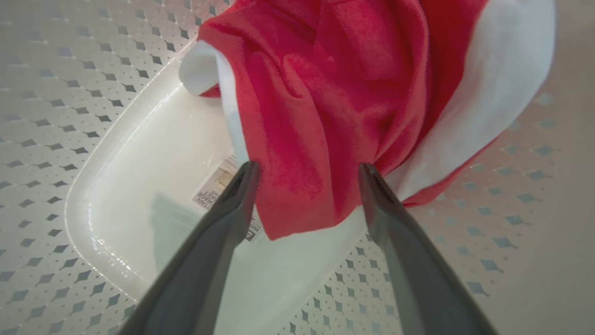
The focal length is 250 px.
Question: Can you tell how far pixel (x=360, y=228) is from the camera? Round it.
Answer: 22 centimetres

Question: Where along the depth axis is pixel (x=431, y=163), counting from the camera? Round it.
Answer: 12 centimetres

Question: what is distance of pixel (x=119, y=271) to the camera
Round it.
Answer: 18 centimetres

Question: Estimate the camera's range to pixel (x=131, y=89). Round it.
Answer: 15 centimetres

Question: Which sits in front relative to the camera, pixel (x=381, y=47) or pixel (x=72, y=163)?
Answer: Pixel (x=381, y=47)

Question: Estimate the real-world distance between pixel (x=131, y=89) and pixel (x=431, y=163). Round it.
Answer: 17 centimetres

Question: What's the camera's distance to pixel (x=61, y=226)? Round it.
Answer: 15 centimetres

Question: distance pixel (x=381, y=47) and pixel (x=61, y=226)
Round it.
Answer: 21 centimetres

